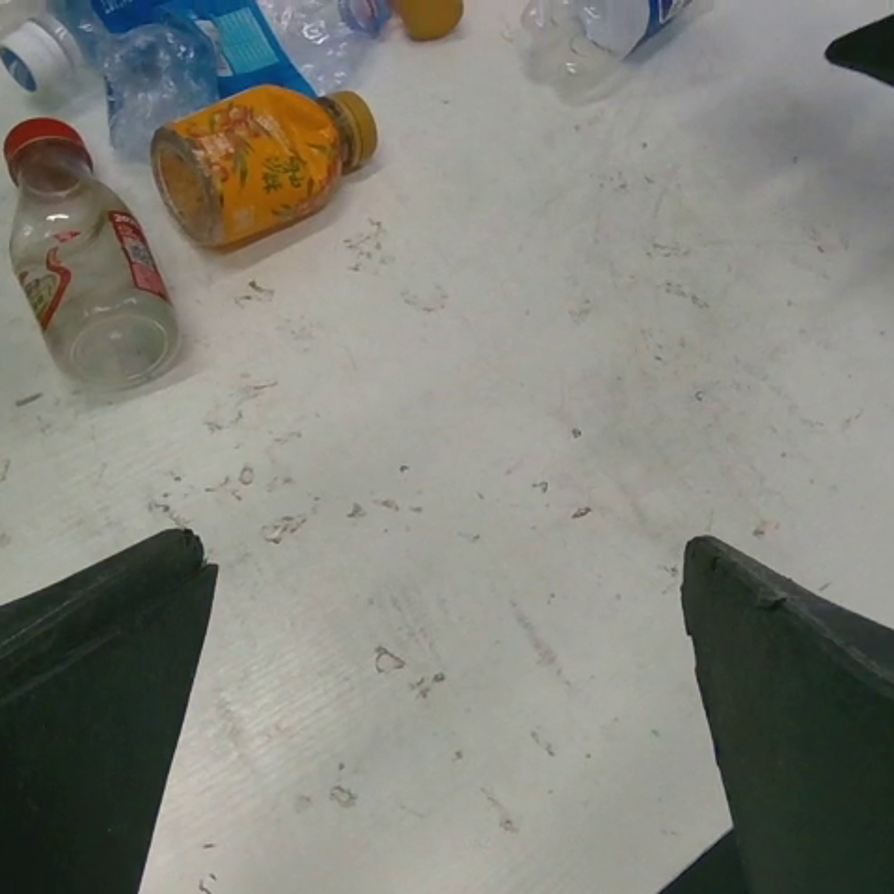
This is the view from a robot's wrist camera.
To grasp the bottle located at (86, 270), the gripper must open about 59 millimeters.
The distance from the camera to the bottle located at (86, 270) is 359 millimeters.
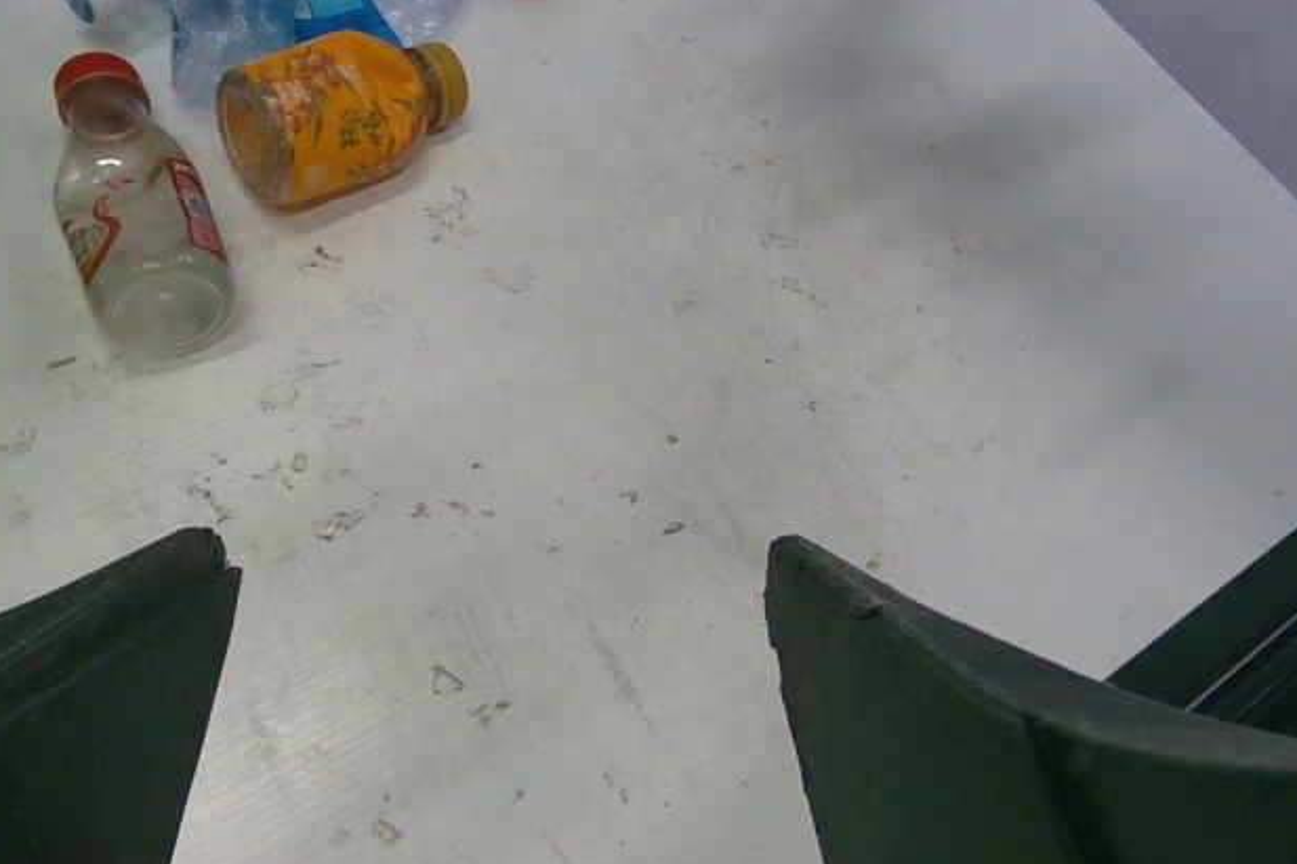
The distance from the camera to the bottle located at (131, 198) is 370 millimeters.
